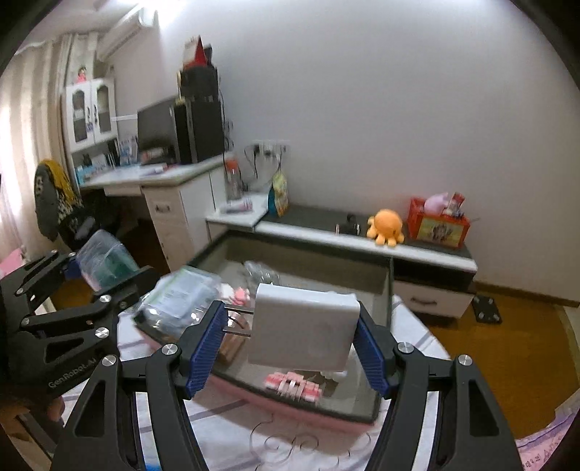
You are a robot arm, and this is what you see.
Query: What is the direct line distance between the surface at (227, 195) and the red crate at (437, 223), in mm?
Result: 1208 mm.
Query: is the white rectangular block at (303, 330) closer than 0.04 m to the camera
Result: No.
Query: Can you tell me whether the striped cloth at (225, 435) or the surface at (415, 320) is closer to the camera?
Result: The striped cloth at (225, 435).
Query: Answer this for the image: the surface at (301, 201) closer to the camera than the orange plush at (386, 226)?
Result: No.
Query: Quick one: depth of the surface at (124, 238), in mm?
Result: 1903 mm.
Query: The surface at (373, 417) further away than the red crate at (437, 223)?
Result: No.
